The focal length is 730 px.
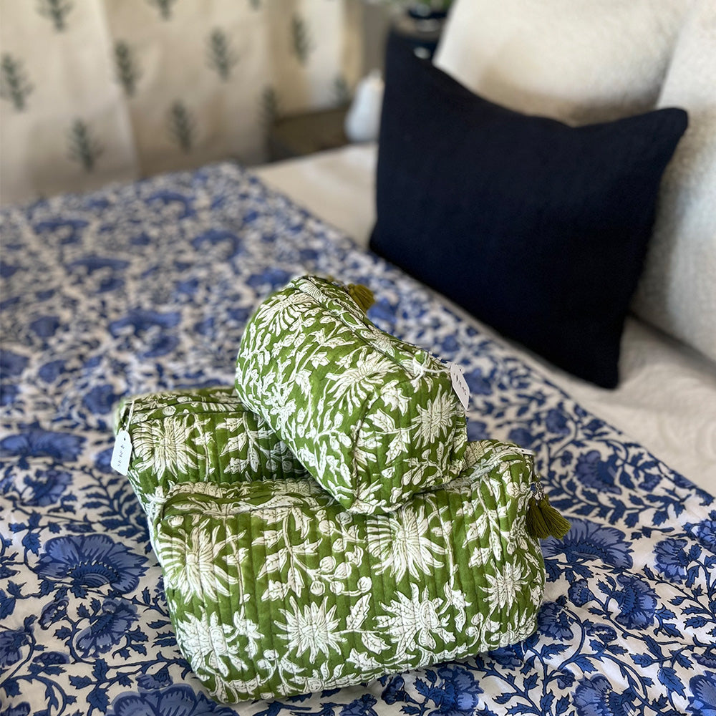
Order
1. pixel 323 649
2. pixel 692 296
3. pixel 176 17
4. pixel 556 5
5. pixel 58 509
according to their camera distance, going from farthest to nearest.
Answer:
1. pixel 176 17
2. pixel 556 5
3. pixel 692 296
4. pixel 58 509
5. pixel 323 649

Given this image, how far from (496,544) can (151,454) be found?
34 centimetres

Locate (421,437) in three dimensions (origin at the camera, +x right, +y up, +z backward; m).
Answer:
(0.05, -0.07, -0.60)

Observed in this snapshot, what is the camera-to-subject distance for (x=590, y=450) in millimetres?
880

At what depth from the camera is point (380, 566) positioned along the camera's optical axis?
604 millimetres

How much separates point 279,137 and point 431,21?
52 centimetres

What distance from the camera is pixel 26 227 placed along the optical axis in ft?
4.75

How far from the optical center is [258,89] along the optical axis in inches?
88.2

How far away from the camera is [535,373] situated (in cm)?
101

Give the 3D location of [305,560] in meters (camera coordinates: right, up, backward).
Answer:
(-0.04, -0.17, -0.60)

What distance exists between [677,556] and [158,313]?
2.76 ft

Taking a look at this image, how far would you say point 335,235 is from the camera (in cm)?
133

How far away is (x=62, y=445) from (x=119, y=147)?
4.52 ft

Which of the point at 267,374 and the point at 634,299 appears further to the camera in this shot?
the point at 634,299

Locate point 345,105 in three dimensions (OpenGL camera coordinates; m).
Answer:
(-0.04, 0.82, -2.39)

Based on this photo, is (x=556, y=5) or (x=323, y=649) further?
(x=556, y=5)

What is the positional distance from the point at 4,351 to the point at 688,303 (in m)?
0.99

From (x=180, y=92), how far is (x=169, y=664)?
6.05ft

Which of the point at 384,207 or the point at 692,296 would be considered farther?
the point at 384,207

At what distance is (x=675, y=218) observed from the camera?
3.26 ft

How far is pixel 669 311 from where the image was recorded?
3.43 ft

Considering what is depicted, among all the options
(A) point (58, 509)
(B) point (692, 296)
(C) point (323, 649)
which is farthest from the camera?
(B) point (692, 296)

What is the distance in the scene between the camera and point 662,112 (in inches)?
35.4
